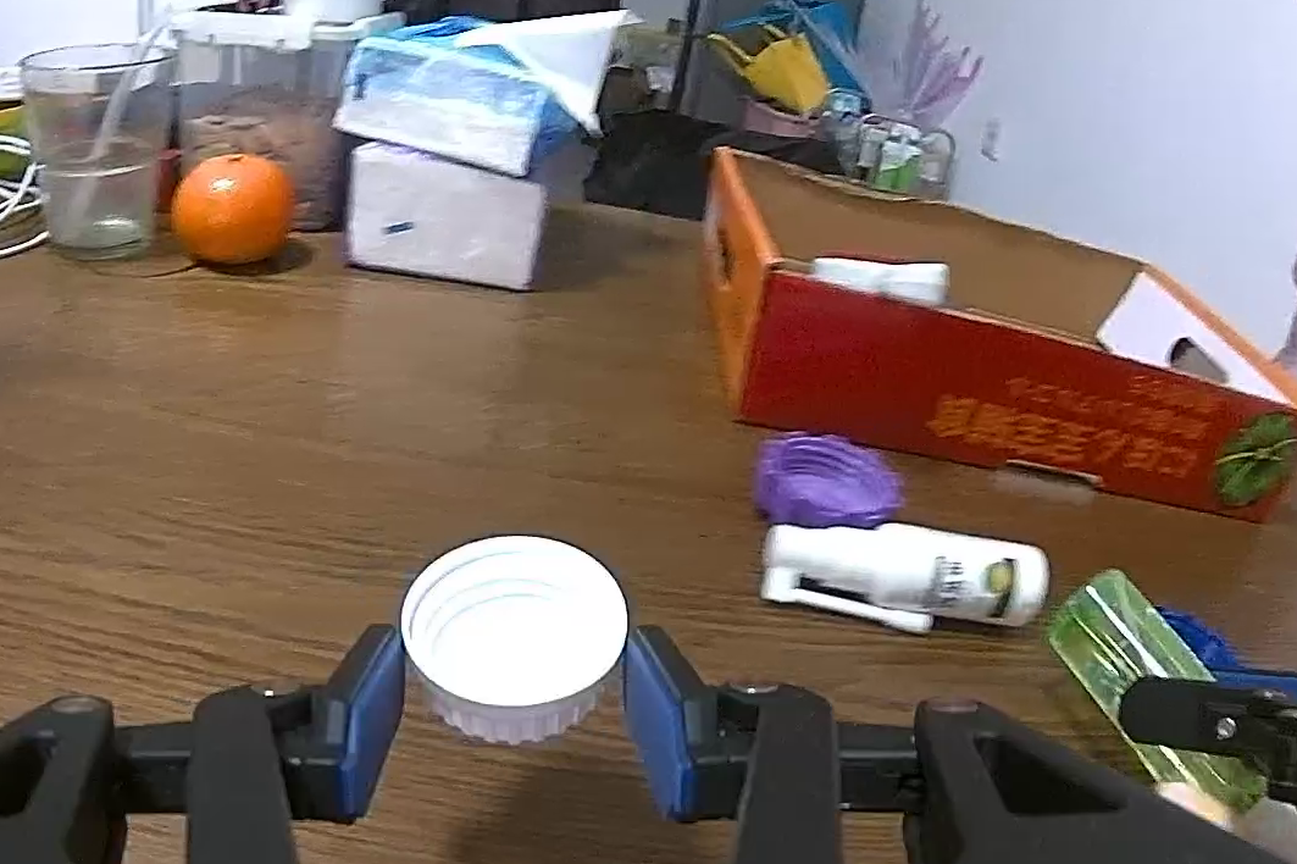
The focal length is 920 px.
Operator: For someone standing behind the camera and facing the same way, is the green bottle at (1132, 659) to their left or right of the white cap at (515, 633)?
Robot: Right.
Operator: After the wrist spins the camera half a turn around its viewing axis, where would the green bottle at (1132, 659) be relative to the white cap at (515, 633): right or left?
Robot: Left.
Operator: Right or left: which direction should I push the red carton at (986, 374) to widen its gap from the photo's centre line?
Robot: Right.
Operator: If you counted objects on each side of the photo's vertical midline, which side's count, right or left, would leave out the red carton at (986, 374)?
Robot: Left.
